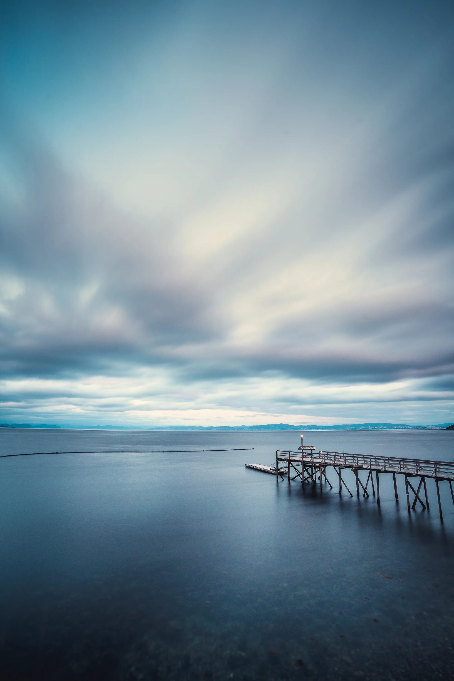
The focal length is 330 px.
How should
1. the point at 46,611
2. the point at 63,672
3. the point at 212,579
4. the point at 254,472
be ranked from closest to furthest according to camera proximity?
the point at 63,672
the point at 46,611
the point at 212,579
the point at 254,472

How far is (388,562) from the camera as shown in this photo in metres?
18.8

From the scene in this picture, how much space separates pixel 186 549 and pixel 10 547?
11804 millimetres

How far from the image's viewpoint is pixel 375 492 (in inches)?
1634

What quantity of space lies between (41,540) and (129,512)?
9163 mm

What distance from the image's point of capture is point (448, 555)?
64.6ft

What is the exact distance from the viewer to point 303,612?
13820 mm

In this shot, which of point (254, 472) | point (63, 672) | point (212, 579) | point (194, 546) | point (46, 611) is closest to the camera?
point (63, 672)

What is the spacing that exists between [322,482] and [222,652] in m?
40.9

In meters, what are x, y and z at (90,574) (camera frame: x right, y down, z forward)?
(-7.35, 12.64, 17.81)

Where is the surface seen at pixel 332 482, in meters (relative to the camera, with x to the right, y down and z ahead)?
(15.23, 20.52, 47.81)

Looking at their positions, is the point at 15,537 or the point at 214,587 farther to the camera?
the point at 15,537

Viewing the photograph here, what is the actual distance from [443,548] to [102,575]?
66.8 ft

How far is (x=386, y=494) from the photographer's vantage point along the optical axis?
38188 mm

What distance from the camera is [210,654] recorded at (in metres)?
11.4

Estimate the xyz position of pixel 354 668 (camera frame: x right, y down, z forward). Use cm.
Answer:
(408, 1052, 1060)

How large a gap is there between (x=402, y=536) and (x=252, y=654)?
1640cm

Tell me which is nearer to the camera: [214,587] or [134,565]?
[214,587]

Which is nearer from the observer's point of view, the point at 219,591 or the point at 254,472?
the point at 219,591

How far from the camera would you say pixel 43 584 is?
16781 mm

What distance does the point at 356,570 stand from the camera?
17828 millimetres

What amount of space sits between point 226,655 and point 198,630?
1.87 meters

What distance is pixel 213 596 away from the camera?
1529cm
